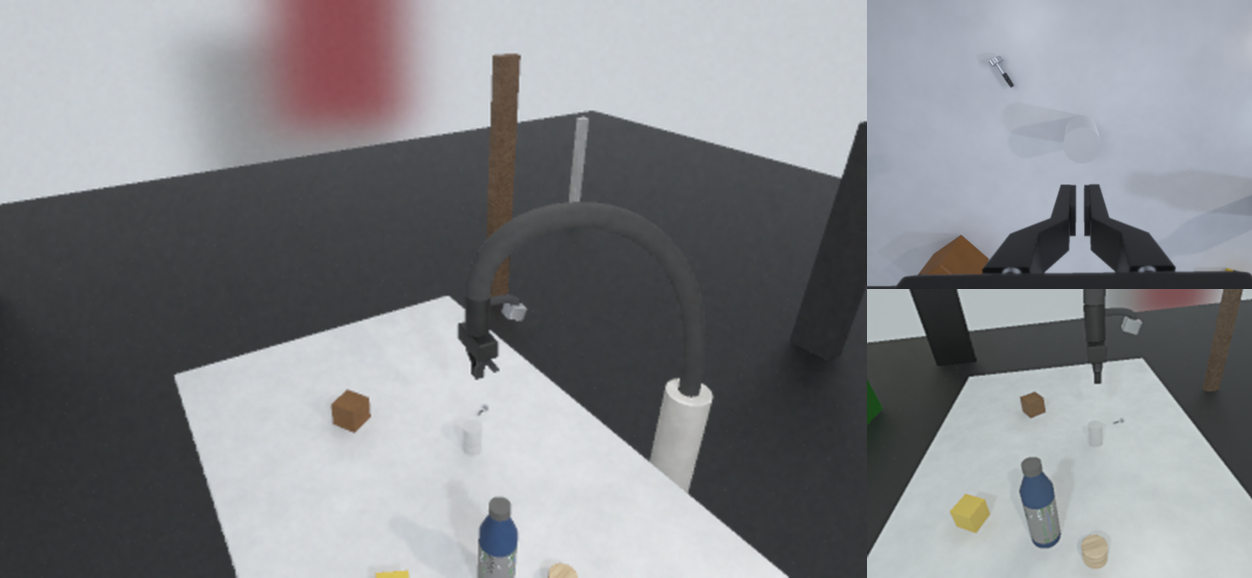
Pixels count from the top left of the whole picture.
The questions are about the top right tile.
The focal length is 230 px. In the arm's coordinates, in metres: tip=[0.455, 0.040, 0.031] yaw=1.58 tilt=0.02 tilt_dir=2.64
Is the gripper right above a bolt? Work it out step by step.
Bolt: at (1001, 69)
Spot straight below the gripper: (1078, 136)
Offset right in the image ≈ -0.077 m
Offset up in the image ≈ 0.058 m
Image right, in the arm's axes = (cos(yaw), sin(yaw)) = (cos(1.58), sin(1.58)) = (-0.009, 1.000)
Image up, in the arm's axes = (-sin(yaw), cos(yaw)) = (-1.000, -0.009)
Move = offset right × image right + offset up × image up = -0.077 × (-0.009, 1.000) + 0.058 × (-1.000, -0.009) = (-0.057, -0.078) m
Goal = tip + move = (0.455, 0.040) + (-0.057, -0.078) = (0.398, -0.038) m
Length of the move = √((-0.057)² + (-0.078)²) = 0.097 m
Lined up (within 0.02 m)? 0.097 ≥ 0.02, so no
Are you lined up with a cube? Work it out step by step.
Cube: at (956, 259)
Spot straight below the gripper: (1078, 136)
Offset right in the image ≈ -0.150 m
Offset up in the image ≈ -0.162 m
Image right, in the arm's axes = (cos(yaw), sin(yaw)) = (cos(1.58), sin(1.58)) = (-0.009, 1.000)
Image up, in the arm's axes = (-sin(yaw), cos(yaw)) = (-1.000, -0.009)
Move = offset right × image right + offset up × image up = -0.150 × (-0.009, 1.000) + (-0.162) × (-1.000, -0.009) = (0.163, -0.149) m
Goal = tip + move = (0.455, 0.040) + (0.163, -0.149) = (0.618, -0.109) m
Length of the move = √(0.163² + (-0.149)²) = 0.221 m
Lined up (within 0.02 m)? 0.221 ≥ 0.02, so no
